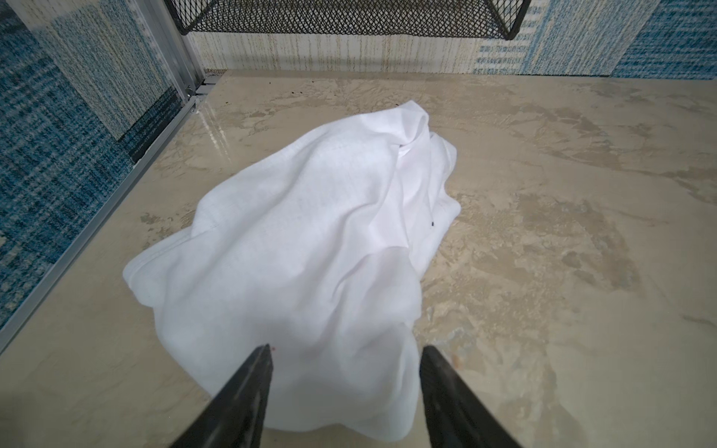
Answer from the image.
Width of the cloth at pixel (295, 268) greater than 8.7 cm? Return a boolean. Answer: True
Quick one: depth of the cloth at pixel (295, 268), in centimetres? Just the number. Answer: 13.4
